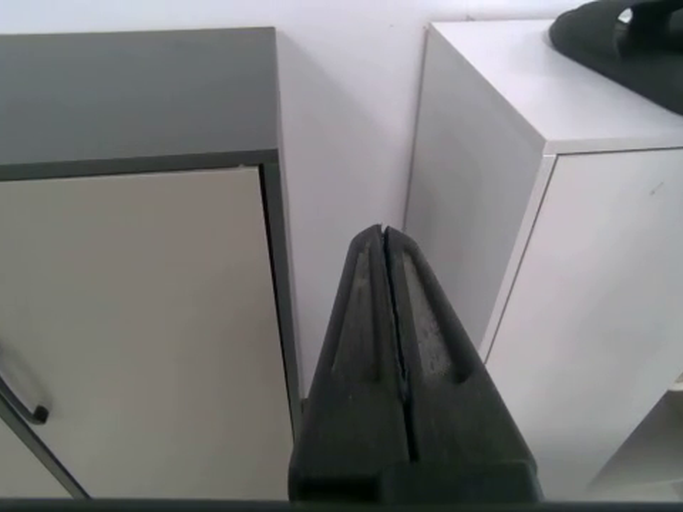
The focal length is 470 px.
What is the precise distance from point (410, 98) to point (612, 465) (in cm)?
68.6

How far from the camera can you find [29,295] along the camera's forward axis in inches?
12.44

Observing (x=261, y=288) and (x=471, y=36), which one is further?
(x=471, y=36)

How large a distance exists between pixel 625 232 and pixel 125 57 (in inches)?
16.57

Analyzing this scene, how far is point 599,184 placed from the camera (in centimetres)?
30.3

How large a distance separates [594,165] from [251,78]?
24.7 centimetres

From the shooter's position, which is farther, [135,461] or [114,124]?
[135,461]

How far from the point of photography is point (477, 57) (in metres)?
0.406

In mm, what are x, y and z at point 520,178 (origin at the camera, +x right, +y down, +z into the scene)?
(122, -53, 320)

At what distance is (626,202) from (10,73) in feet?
1.550

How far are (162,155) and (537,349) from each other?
34.6 cm

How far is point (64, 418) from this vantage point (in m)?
0.415

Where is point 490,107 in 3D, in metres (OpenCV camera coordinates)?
(0.114, -0.115, 0.361)

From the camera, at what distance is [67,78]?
36.1 centimetres

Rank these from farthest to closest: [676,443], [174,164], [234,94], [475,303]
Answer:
[676,443] → [475,303] → [234,94] → [174,164]

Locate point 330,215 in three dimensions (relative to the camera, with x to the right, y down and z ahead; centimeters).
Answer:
(-1.6, -5.6, 65.5)

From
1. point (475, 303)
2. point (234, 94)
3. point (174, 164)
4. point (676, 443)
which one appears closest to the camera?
point (174, 164)

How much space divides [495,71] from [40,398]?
0.466 meters

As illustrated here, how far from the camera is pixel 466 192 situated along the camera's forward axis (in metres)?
0.424

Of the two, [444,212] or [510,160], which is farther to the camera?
[444,212]

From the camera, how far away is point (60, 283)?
31.1 cm

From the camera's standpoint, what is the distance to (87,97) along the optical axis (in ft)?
1.082

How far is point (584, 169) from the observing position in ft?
0.968
